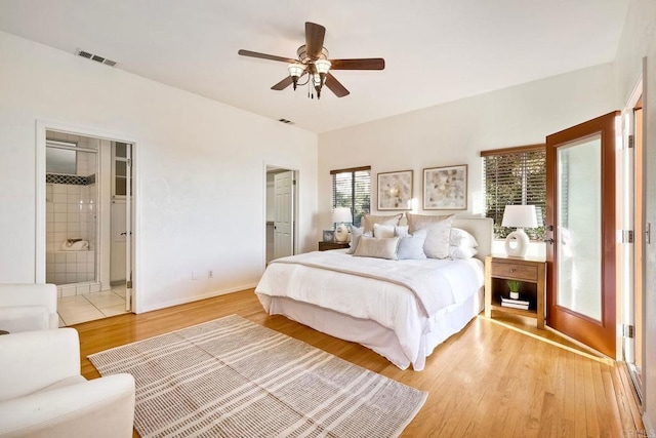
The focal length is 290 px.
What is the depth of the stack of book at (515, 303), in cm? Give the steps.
Opposite edges: (501, 301), (529, 305)
True size ≈ 31.3 cm
Apparent size = √((529 - 501)² + (305 - 301)²) = 28 px
Depth = focal length · true size / apparent size = 290 · 31.3 / 28 = 324.2 cm
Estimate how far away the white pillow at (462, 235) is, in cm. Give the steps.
Opposite edges: (449, 240), (478, 243)
True size ≈ 34.0 cm
Apparent size = √((478 - 449)² + (243 - 240)²) = 29 px
Depth = focal length · true size / apparent size = 290 · 34.0 / 29 = 340.0 cm
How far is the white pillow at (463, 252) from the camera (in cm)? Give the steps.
Opposite edges: (449, 252), (477, 252)
True size ≈ 31.7 cm
Apparent size = 477 - 449 = 28 px
Depth = focal length · true size / apparent size = 290 · 31.7 / 28 = 328.3 cm
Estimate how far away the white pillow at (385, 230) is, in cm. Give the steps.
Opposite edges: (372, 230), (394, 232)
True size ≈ 28.1 cm
Apparent size = √((394 - 372)² + (232 - 230)²) = 22 px
Depth = focal length · true size / apparent size = 290 · 28.1 / 22 = 370.4 cm
